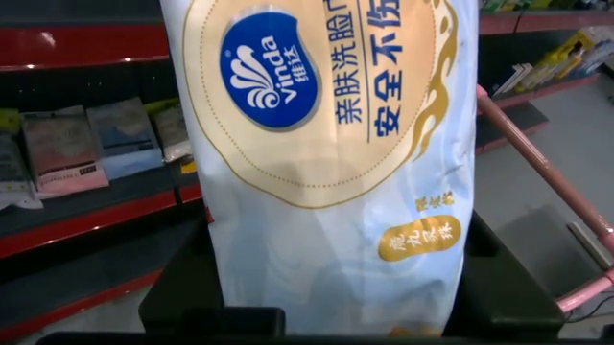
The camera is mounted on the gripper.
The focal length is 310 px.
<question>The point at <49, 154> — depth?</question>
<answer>64.9 centimetres</answer>
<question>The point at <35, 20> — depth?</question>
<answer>33.8 centimetres</answer>
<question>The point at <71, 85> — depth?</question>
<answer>71.4 centimetres</answer>
